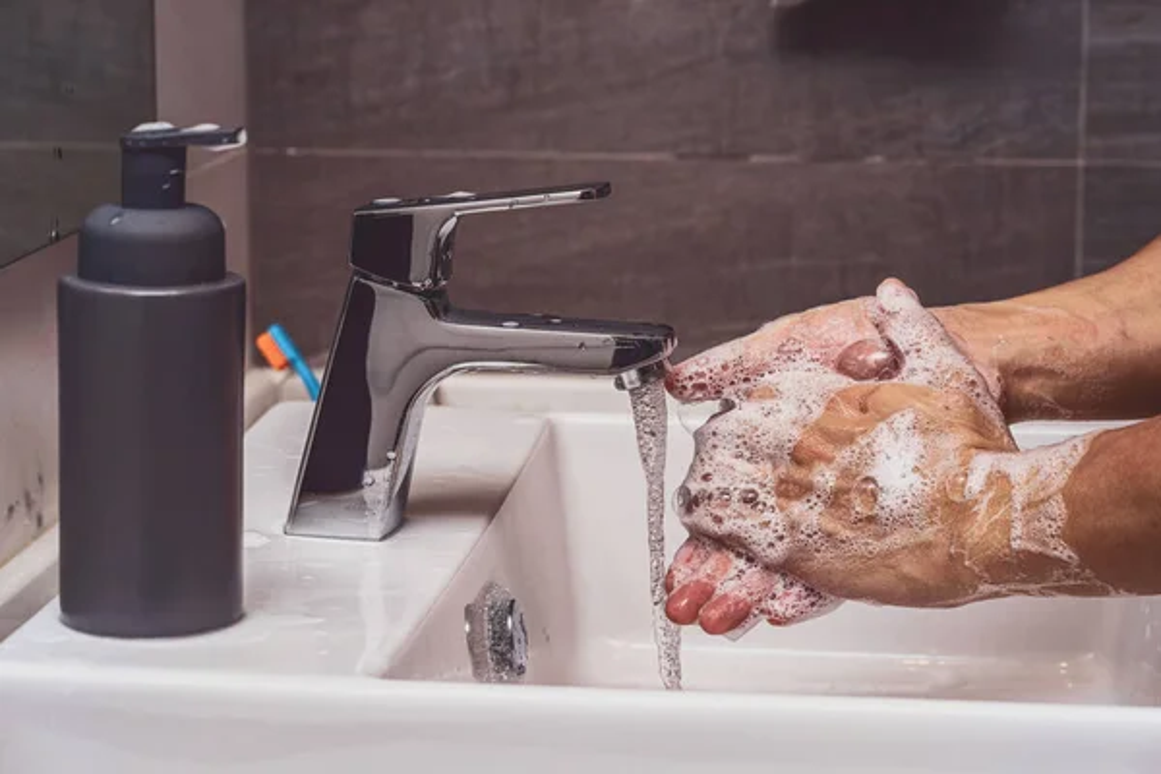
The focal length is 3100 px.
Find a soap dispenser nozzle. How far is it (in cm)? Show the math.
Location: (165, 161)
Opposite edges: (122, 188), (238, 126)
Apparent size = √((238 - 122)² + (188 - 126)²) = 132 px
Real size ≈ 4.4 cm
Distance = focal length · real size / apparent size = 3100 · 4.4 / 132 = 103.3 cm
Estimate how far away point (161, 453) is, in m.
1.05
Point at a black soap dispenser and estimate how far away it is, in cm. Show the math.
Location: (151, 407)
Opposite edges: (148, 635), (159, 124)
Apparent size = √((159 - 148)² + (635 - 124)²) = 511 px
Real size ≈ 17.3 cm
Distance = focal length · real size / apparent size = 3100 · 17.3 / 511 = 105.0 cm
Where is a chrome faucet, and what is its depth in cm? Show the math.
Location: (422, 355)
Opposite edges: (287, 533), (593, 184)
Apparent size = √((593 - 287)² + (533 - 184)²) = 464 px
Real size ≈ 18.0 cm
Distance = focal length · real size / apparent size = 3100 · 18.0 / 464 = 120.3 cm
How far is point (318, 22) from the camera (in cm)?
154.3
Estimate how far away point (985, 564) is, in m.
1.09
